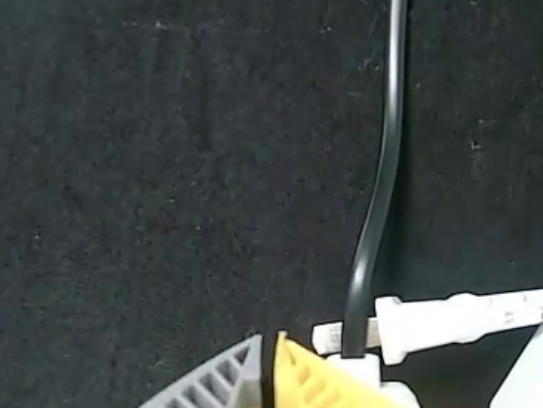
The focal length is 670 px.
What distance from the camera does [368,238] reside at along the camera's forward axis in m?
0.155

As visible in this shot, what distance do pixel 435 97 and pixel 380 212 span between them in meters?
0.032

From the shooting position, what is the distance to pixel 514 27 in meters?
0.165

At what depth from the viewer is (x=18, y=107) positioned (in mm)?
171

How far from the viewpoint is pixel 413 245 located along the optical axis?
0.523 feet

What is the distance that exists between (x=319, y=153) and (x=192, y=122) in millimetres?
32

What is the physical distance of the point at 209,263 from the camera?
16.2cm

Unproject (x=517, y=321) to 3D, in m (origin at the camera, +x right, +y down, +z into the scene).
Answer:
(0.052, 0.025, 0.139)

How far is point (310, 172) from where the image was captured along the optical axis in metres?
0.164

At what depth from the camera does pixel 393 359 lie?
140 millimetres

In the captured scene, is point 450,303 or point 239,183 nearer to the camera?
point 450,303

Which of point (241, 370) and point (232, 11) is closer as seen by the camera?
point (241, 370)

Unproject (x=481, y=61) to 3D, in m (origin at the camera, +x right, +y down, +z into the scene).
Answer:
(0.051, -0.034, 0.164)

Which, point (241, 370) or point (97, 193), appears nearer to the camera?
point (241, 370)

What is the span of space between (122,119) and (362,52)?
6.1 cm

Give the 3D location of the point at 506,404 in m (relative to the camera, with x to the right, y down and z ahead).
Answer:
(0.050, 0.042, 0.138)

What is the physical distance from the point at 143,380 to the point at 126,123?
62 millimetres

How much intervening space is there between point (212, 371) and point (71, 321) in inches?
2.22

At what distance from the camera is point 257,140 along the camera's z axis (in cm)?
16.6

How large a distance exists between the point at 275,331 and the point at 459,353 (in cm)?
4.4

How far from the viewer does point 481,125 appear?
16.2cm
